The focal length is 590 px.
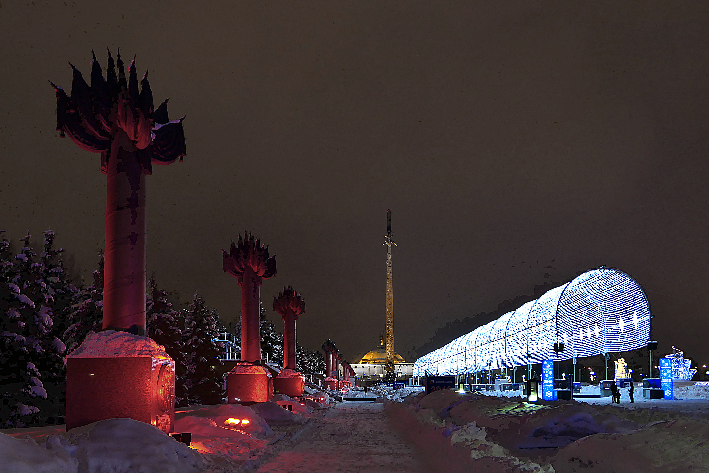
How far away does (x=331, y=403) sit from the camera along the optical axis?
51.9 meters

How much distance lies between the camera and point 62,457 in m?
9.24

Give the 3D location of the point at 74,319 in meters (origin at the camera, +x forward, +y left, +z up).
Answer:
(33.62, 16.08, -4.74)

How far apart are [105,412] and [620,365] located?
1629 inches

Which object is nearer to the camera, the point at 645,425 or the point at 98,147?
the point at 645,425

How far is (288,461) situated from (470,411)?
25.0 ft

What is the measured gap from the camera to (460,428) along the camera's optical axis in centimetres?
1531

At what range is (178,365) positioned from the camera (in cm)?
4300

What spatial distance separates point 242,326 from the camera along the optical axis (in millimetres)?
34562

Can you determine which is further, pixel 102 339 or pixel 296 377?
pixel 296 377

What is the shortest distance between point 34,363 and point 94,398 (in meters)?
17.1

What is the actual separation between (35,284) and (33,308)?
1514mm

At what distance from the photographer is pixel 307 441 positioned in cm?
1812

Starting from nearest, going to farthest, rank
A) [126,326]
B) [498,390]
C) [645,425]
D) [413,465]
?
1. [645,425]
2. [413,465]
3. [126,326]
4. [498,390]

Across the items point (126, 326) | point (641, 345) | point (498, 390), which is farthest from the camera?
point (498, 390)

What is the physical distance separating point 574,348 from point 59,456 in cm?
4653

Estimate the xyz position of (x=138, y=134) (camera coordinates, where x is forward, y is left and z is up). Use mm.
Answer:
(15539, 5716, 2710)

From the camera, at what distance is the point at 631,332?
45562 mm

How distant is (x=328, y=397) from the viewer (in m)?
57.2

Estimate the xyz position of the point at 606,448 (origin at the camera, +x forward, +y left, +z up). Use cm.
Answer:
(899, -387, -325)

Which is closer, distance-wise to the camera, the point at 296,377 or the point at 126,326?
the point at 126,326

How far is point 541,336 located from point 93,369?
48.4m

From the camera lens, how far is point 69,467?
909 cm
